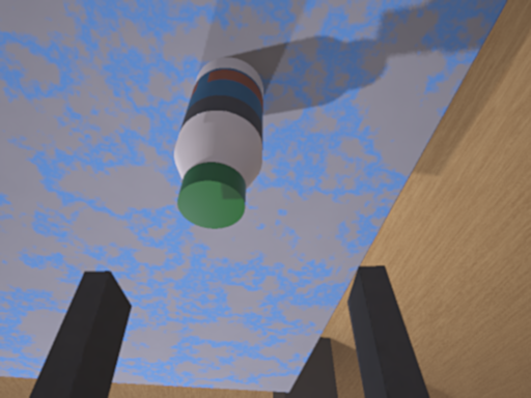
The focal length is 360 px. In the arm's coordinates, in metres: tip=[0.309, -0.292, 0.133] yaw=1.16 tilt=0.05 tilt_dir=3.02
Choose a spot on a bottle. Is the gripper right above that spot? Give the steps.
Bottle: pixel (220, 143)
Going straight down, the gripper lands at: (246, 160)
Gap right in the image ≈ -0.012 m
Gap up in the image ≈ 0.009 m
Image right, in the arm's axes = (cos(yaw), sin(yaw)) = (cos(1.16), sin(1.16)) = (0.399, 0.917)
Image up, in the arm's axes = (-sin(yaw), cos(yaw)) = (-0.917, 0.399)
Move = gap right * image right + gap up * image up = -0.012 * (0.399, 0.917) + 0.009 * (-0.917, 0.399) = (-0.013, -0.007) m
Target = tip + move = (0.309, -0.292) + (-0.013, -0.007) = (0.296, -0.299) m
Distance to move = sqrt((-0.013)^2 + (-0.007)^2) = 0.015 m
Lined up (within 0.02 m)? 0.015 < 0.02, so yes
